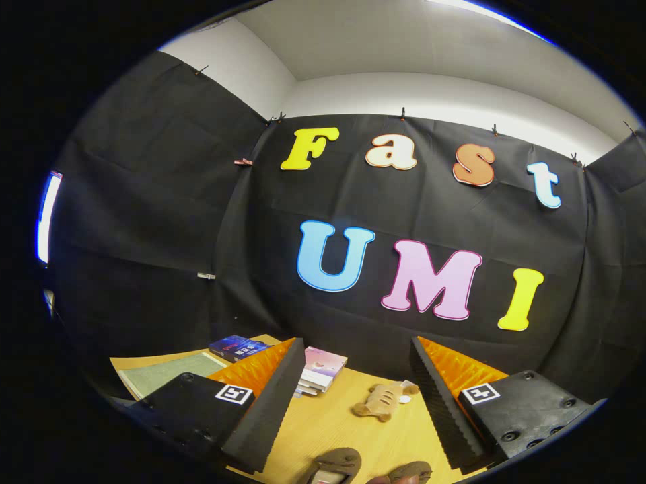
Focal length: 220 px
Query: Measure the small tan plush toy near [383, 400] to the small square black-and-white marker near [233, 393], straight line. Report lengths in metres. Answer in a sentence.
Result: The distance separating the small tan plush toy near [383, 400] and the small square black-and-white marker near [233, 393] is roughly 0.617 m.
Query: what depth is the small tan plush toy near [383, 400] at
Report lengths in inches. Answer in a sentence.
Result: The small tan plush toy near [383, 400] sits 17.7 in from the camera.
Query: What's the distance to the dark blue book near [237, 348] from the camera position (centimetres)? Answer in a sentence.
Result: From the lens, the dark blue book near [237, 348] is about 67.2 cm away.
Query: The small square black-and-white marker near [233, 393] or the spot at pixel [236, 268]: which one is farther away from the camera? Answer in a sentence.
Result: Depth comparison of the small square black-and-white marker near [233, 393] and the spot at pixel [236, 268]: the farther is the spot at pixel [236, 268].
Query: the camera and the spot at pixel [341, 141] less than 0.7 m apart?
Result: No
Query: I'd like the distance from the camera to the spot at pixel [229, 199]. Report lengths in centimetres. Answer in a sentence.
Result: Relative to the camera, the spot at pixel [229, 199] sits at a depth of 125.8 cm.
